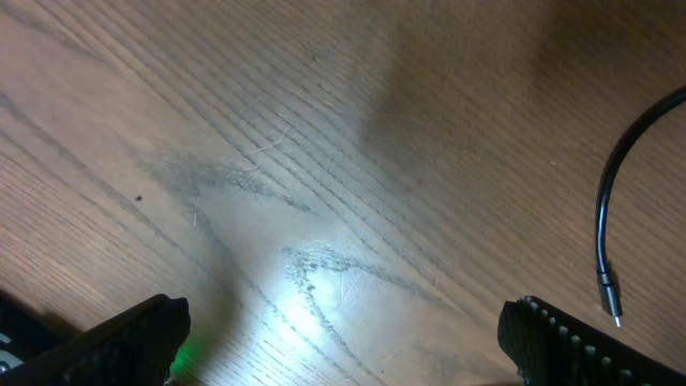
- point [636, 193] depth (from camera): 17.6 cm
- distance from camera to point [363, 187]: 19.5 cm
- distance from camera to point [240, 190]: 20.7 cm
- point [411, 25] distance from point [240, 190]: 12.9 cm
- depth to point [370, 188]: 19.5 cm
- point [411, 25] observed depth: 17.0 cm
